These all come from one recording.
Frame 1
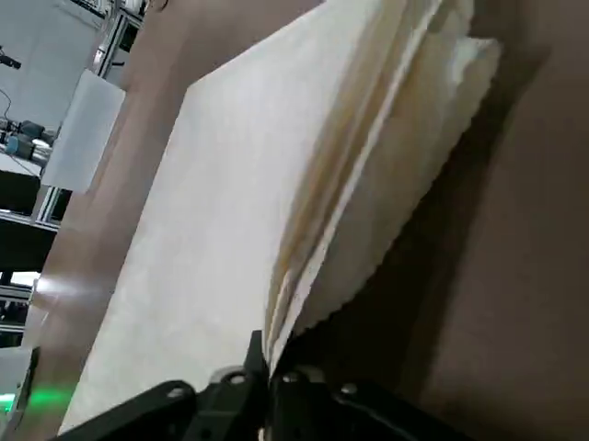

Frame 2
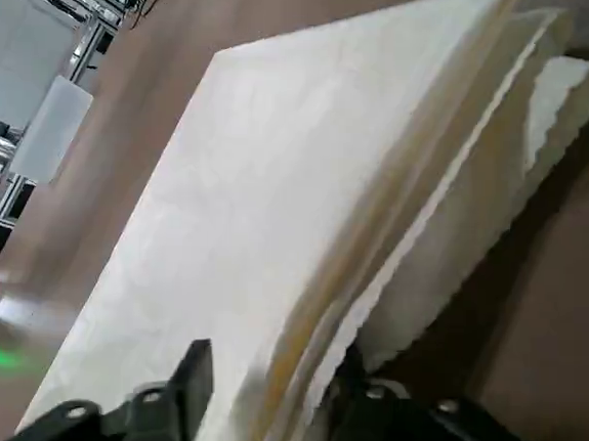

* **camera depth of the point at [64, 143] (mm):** 1167
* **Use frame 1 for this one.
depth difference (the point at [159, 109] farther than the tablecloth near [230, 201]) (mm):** 305
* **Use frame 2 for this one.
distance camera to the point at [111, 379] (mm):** 279
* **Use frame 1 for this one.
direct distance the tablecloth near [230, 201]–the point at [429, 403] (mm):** 194
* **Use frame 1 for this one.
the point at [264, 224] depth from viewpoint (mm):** 218
